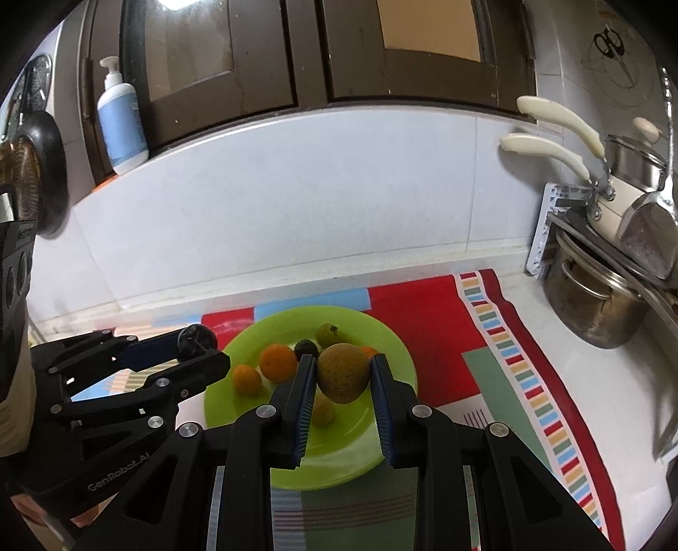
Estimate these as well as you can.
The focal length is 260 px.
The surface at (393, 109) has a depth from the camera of 235 mm.
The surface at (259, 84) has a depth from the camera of 243 mm.
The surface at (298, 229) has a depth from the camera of 309 mm.
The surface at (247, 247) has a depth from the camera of 314 mm.
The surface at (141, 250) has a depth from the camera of 288 mm.
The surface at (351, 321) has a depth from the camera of 305 mm.
